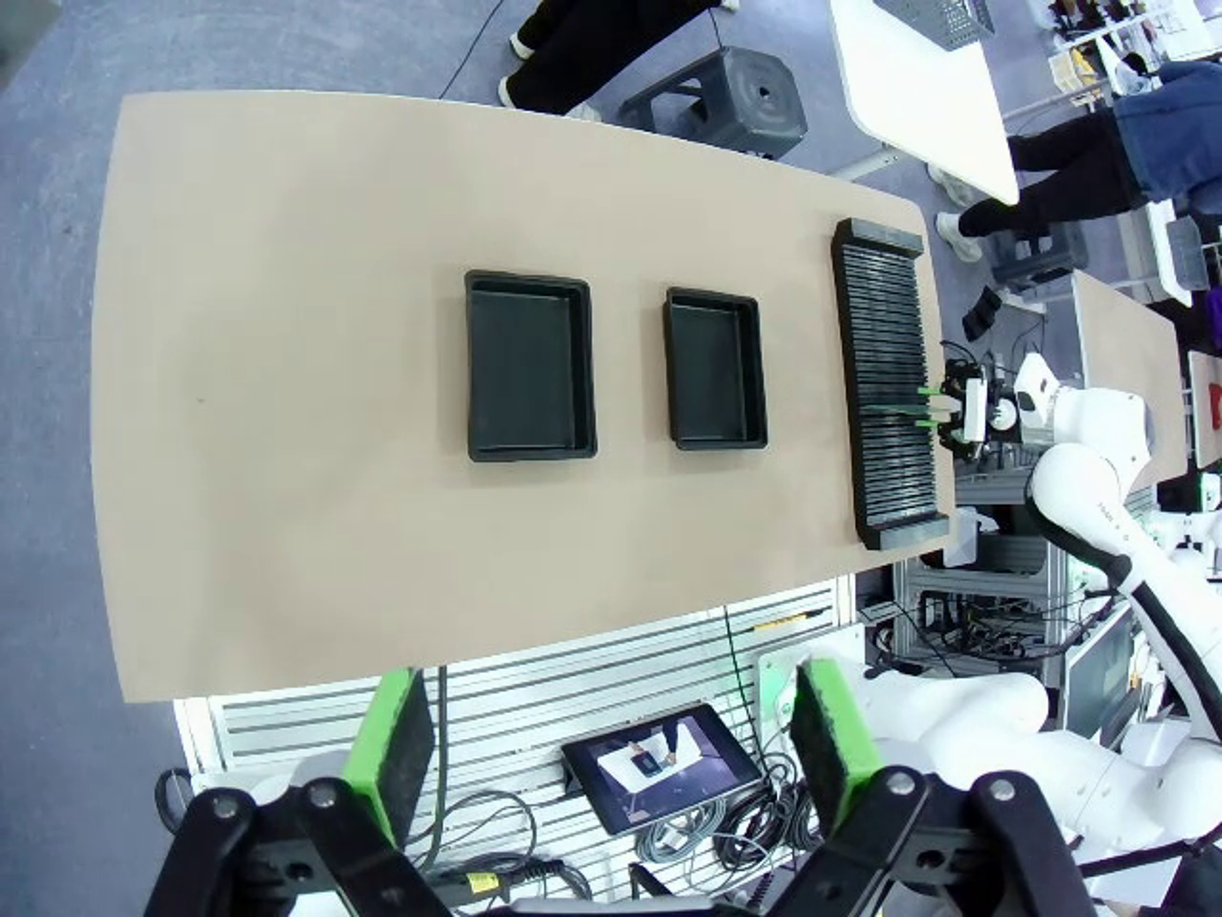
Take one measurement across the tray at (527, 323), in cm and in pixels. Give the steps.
True size: about 12.8 cm
Opposite edges: (471, 367), (591, 365)
Size in the image = sqrt((591 - 471)^2 + (367 - 365)^2) = 120 px
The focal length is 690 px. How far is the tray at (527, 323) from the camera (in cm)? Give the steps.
Depth = focal length * true size / size in the image = 690 * 12.8 / 120 = 73.6 cm
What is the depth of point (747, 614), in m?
1.02
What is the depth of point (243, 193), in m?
0.57
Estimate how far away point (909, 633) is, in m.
2.16
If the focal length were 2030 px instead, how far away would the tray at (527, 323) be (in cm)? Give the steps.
Depth = focal length * true size / size in the image = 2030 * 12.8 / 120 = 216.5 cm
